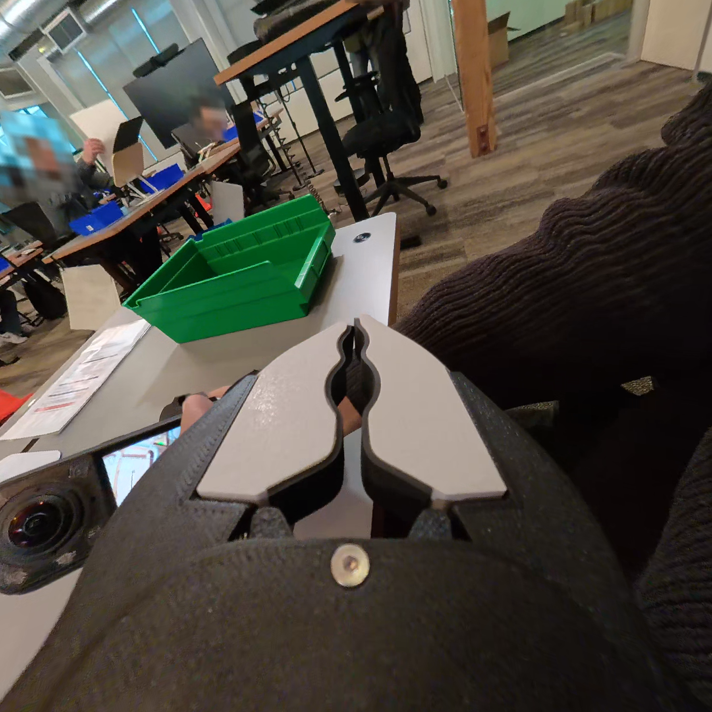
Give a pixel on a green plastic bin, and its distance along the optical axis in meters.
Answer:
(239, 280), 0.416 meters

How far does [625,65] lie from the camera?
264.1cm

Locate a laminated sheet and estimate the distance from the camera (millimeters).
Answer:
[82, 375], 626 millimeters

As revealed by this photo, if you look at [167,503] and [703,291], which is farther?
[703,291]

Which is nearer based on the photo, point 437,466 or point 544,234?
point 437,466

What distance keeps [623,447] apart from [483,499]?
0.635 feet

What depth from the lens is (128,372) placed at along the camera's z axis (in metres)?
0.559

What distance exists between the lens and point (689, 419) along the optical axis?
182 millimetres

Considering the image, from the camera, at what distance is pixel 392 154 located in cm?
338.2

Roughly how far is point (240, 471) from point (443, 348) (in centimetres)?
15.9

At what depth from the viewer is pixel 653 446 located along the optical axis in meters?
0.186

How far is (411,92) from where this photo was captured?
7.891 ft

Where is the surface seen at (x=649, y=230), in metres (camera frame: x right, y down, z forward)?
(0.154, -0.066, 0.166)

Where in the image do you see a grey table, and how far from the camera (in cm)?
[181, 362], 51.6 cm

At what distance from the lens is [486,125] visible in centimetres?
230.1

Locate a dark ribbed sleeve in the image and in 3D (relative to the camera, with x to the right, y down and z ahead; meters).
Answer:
(573,296), at (0.124, -0.034, 0.181)

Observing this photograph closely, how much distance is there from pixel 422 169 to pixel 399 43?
1102 mm

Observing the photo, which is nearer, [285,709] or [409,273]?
[285,709]

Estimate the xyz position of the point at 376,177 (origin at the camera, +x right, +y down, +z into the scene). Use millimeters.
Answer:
(162, -1419, 2484)

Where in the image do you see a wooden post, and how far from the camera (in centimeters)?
(470, 61), 205.3 centimeters

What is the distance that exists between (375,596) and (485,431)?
0.045 m

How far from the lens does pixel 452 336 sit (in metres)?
0.201
